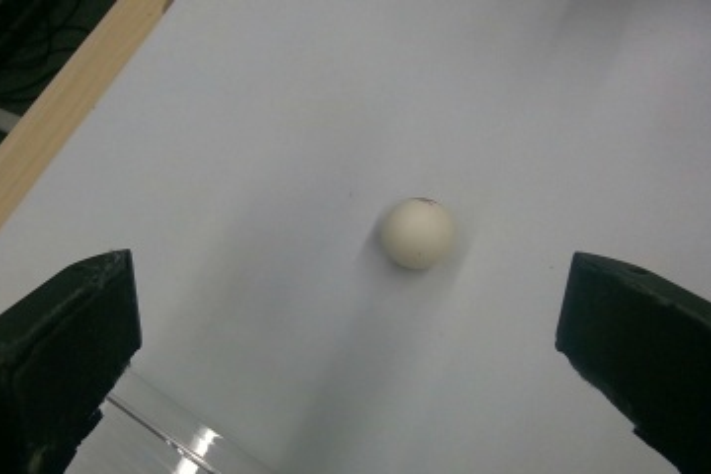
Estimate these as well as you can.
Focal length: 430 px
**Measure the width of the ball from the image. Give it in millimetres. Digits only.**
41

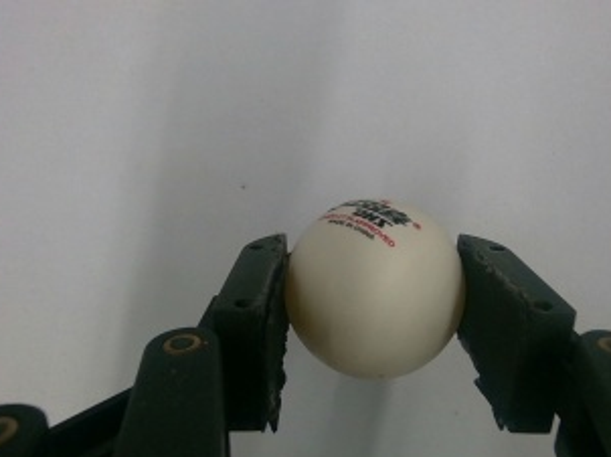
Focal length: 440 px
**Measure the width of the cream printed ball from the image. Give it in millimetres. Digits only.**
32

